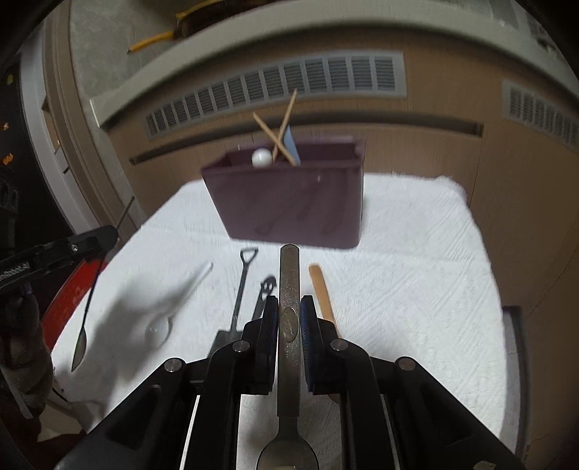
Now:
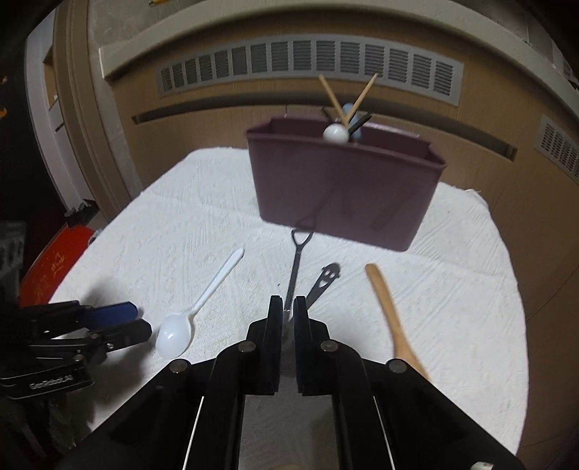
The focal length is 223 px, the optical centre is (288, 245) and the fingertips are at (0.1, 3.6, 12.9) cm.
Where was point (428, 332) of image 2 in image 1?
[365, 324]
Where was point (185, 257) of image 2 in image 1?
[170, 274]
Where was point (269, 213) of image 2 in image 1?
[234, 232]
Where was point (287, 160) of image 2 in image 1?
[232, 187]
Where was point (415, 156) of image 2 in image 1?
[345, 160]
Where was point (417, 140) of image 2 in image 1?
[347, 143]
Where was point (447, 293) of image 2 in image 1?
[395, 284]
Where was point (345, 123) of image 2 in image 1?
[277, 145]
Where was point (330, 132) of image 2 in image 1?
[256, 158]
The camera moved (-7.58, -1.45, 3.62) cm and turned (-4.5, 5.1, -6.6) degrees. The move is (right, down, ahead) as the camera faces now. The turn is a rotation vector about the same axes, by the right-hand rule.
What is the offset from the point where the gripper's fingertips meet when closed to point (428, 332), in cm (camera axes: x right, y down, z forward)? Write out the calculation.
In image 1: (365, 324)
Lens distortion: too large to triangulate
Depth by eye ≈ 15.4 cm
Right of the camera ≈ 12.1 cm
Down from the camera ≈ 7.6 cm
From the fingertips = (right, down, depth) - fingertips = (12.1, 7.6, 15.4) - (0.1, 3.6, 12.9) = (12.0, 4.0, 2.5) cm
Would the fingertips close on that exact spot? no
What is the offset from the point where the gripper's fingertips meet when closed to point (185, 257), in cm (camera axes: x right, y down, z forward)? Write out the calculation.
In image 1: (170, 274)
Lens distortion: too large to triangulate
Depth by eye ≈ 22.5 cm
Right of the camera ≈ -11.2 cm
Down from the camera ≈ 1.3 cm
From the fingertips = (right, down, depth) - fingertips = (-11.2, 1.3, 22.5) - (0.1, 3.6, 12.9) = (-11.3, -2.3, 9.6) cm
Would the fingertips close on that exact spot? no
